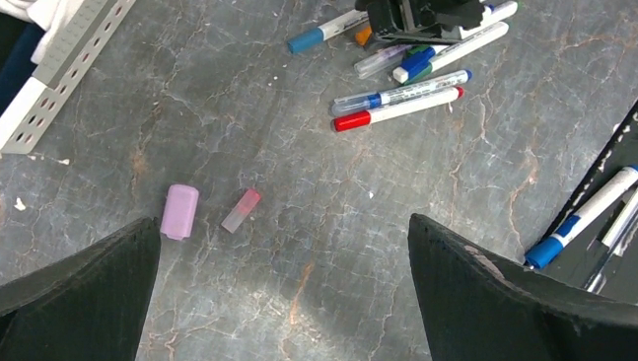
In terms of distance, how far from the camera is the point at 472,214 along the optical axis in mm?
407

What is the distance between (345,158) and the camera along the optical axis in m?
0.378

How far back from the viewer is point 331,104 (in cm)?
37.5

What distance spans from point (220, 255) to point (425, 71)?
0.792 ft

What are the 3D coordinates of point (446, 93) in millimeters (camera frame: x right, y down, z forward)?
(113, -78, 389)

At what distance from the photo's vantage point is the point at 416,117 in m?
0.394

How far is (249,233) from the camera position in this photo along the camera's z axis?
0.359 metres

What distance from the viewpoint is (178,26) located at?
0.345 meters

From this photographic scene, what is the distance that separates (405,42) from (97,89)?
0.846ft

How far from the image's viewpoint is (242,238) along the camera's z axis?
1.174 ft

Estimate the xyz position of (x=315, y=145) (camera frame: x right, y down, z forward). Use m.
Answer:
(-0.004, -0.031, 0.372)

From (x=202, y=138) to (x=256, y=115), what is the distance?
5.0cm

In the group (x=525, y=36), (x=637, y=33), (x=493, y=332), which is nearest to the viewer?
(x=493, y=332)

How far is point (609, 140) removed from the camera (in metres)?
0.442

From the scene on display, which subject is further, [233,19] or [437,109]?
[437,109]

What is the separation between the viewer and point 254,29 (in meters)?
0.360

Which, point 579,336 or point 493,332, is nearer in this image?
point 579,336

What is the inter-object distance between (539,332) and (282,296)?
308mm

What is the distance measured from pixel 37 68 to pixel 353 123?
0.238m

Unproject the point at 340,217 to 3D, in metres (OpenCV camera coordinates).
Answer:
(0.018, 0.032, 0.377)

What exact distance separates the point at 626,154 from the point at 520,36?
162 millimetres

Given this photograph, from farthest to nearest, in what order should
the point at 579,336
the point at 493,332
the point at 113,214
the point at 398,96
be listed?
the point at 398,96, the point at 113,214, the point at 493,332, the point at 579,336

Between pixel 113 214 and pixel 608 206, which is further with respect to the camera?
pixel 608 206
